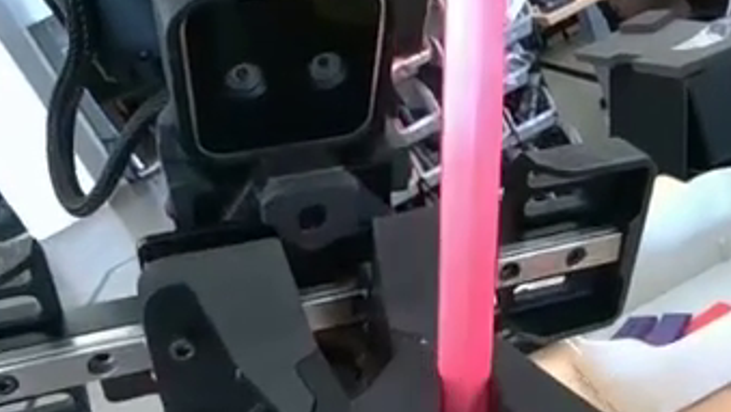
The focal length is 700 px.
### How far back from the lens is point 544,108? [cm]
229.2 centimeters

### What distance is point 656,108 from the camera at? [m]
1.696 meters

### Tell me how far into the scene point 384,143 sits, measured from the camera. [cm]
17.9 centimeters

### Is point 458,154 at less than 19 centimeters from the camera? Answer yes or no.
Yes

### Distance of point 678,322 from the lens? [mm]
530 millimeters

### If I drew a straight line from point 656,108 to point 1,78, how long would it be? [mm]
4226 millimeters

